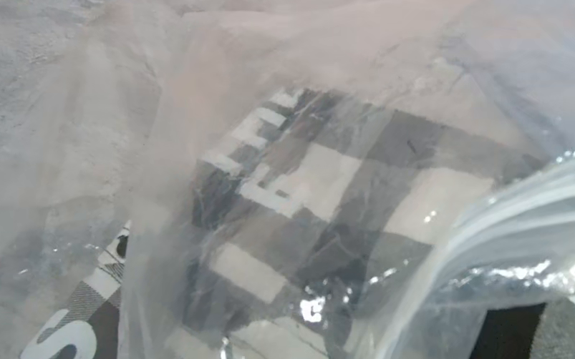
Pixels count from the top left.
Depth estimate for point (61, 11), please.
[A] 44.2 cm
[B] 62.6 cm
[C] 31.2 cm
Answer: [A]
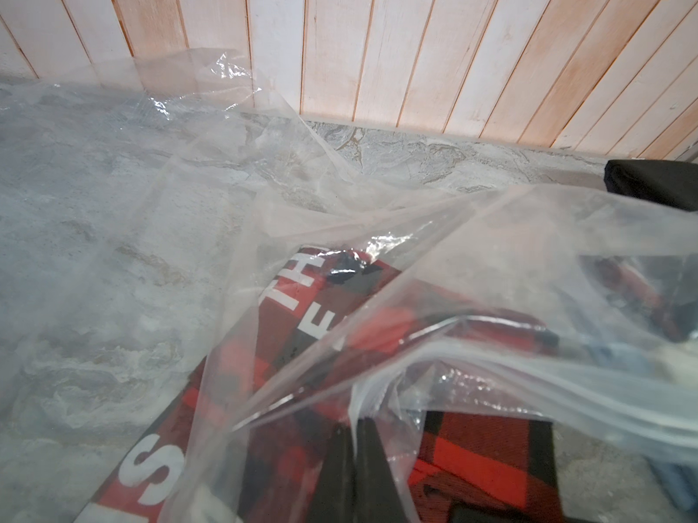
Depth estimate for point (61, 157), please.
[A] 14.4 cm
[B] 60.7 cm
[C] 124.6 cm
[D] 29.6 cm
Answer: [D]
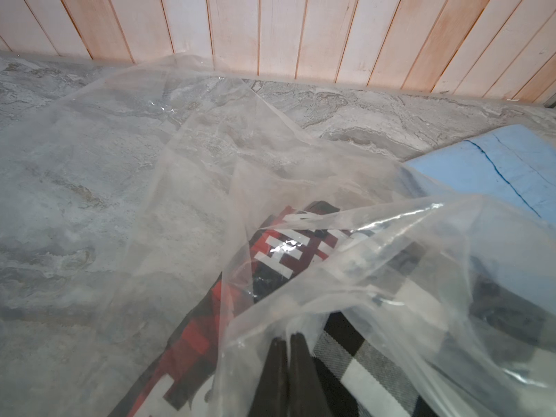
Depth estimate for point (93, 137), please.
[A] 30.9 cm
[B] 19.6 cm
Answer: [A]
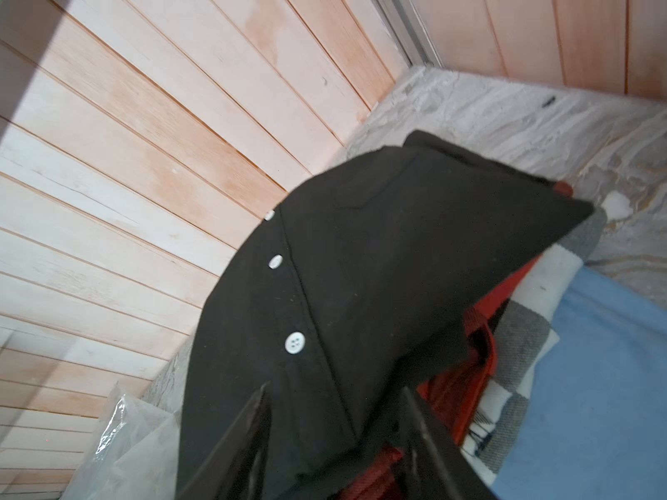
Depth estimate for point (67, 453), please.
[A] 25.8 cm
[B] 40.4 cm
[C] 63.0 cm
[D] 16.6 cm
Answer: [C]
